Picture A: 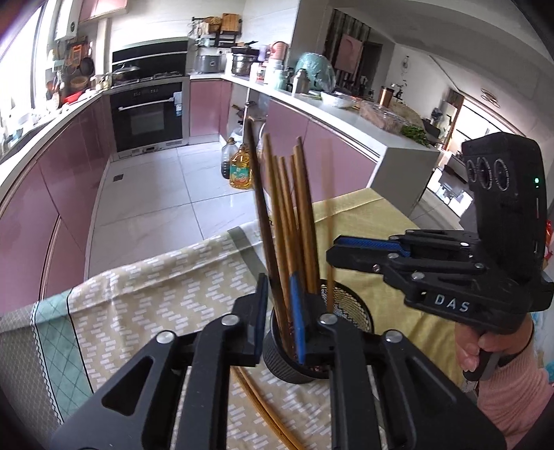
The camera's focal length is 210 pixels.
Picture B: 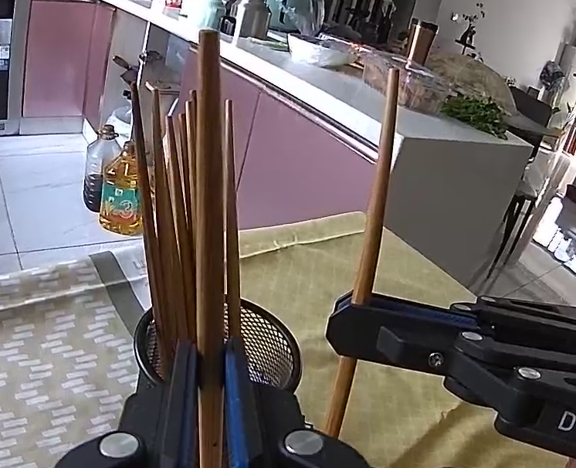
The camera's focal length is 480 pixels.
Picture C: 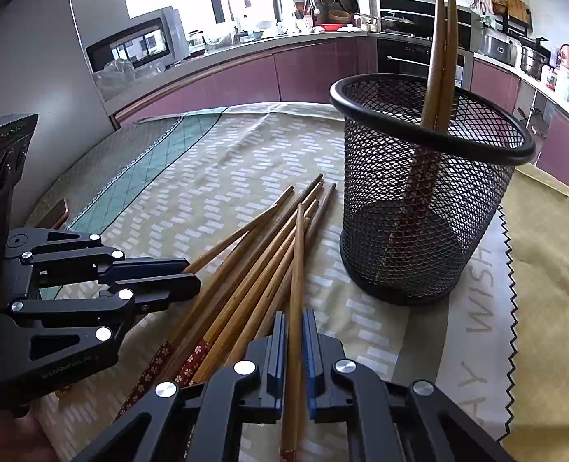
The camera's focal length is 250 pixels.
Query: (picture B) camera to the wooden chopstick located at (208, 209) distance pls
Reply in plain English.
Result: It's roughly 10.8 cm from the lens.
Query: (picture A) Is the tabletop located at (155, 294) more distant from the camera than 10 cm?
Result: yep
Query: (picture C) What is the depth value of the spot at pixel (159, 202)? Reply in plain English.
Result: Close to 22.2 cm.
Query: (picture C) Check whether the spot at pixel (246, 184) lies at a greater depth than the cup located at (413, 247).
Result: yep
